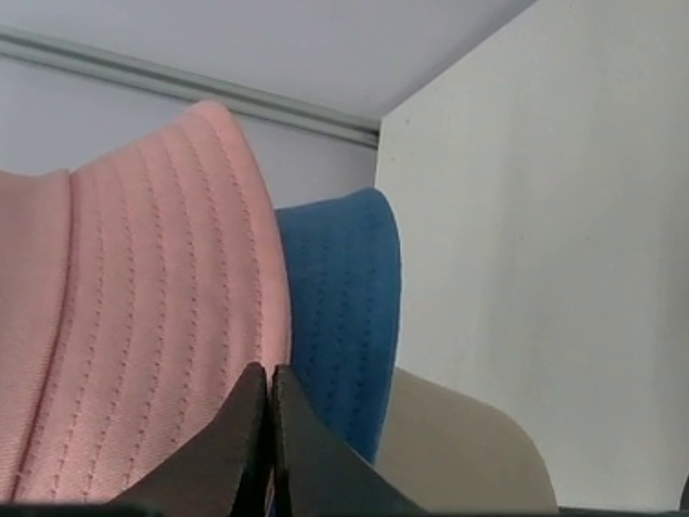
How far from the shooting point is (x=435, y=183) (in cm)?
77.3

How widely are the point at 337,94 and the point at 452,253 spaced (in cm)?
29.6

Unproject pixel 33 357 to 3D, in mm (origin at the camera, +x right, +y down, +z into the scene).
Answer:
(-72, 23, 160)

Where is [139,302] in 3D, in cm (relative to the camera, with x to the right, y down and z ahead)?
(-4.9, 1.0, 16.8)

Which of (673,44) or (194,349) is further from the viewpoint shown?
(673,44)

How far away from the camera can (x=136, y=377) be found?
15.8cm

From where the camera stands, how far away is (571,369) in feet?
1.74

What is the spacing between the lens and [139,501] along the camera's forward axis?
7.7cm

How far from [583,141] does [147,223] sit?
461mm

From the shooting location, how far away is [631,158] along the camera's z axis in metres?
0.52

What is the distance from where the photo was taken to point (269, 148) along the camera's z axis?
932 mm

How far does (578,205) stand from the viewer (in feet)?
1.84

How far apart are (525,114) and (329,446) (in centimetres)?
59.2

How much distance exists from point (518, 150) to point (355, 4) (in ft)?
0.71

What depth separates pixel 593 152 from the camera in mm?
558

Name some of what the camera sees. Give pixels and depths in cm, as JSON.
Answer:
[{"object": "blue hat", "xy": [342, 305], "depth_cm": 17.5}, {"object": "pink hat", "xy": [145, 326], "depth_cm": 16.4}]

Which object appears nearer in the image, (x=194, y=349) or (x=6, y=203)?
(x=194, y=349)

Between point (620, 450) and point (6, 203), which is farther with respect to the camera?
point (620, 450)
